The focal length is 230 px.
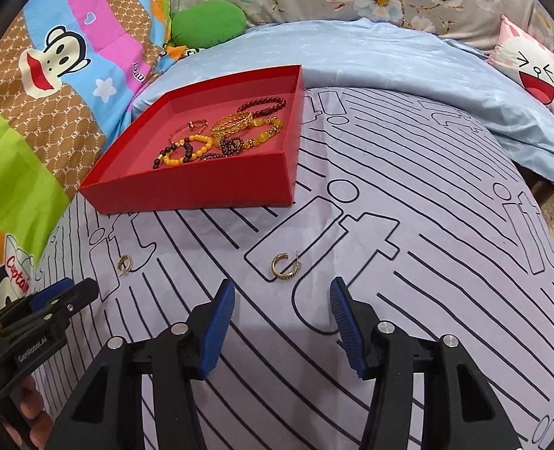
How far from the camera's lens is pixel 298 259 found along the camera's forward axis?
15.0 centimetres

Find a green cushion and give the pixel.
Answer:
[207,21]

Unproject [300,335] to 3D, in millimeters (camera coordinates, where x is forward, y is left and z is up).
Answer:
(121, -13, -64)

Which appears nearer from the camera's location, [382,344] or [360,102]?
[382,344]

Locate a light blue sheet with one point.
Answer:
(393, 61)

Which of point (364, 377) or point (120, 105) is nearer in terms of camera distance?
point (364, 377)

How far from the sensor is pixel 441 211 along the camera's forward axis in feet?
0.489

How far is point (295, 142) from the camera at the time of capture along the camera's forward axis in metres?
0.190

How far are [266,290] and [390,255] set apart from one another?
85mm

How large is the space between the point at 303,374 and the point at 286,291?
53mm

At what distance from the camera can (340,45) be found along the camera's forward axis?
40.8cm

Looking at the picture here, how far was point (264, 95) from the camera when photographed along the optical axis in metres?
0.321

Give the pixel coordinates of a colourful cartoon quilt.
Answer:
[41,90]

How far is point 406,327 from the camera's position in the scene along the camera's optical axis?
10.9cm

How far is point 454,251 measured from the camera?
128mm

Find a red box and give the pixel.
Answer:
(193, 189)

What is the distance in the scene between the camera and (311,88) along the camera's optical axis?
1.064 ft

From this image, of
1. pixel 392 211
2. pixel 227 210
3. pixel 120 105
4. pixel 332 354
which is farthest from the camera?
pixel 120 105

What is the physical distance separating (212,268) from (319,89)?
12.06 inches

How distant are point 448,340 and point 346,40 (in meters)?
0.683

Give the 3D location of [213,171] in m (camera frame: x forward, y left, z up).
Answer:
(0.153, 0.045, 0.038)

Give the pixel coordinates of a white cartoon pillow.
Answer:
(533, 72)
